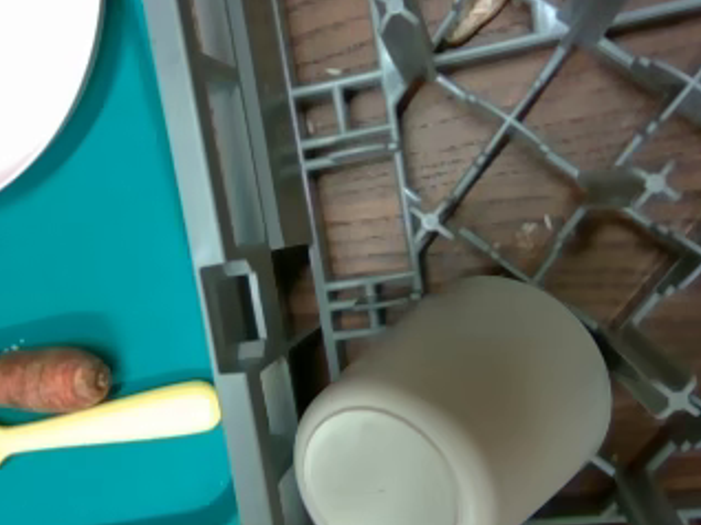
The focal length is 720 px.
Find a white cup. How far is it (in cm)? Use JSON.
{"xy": [453, 426], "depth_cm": 16.3}
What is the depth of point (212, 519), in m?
0.306
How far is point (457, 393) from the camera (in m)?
0.171
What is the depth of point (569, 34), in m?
0.223
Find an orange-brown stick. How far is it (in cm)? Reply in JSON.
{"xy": [47, 380], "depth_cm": 29.4}
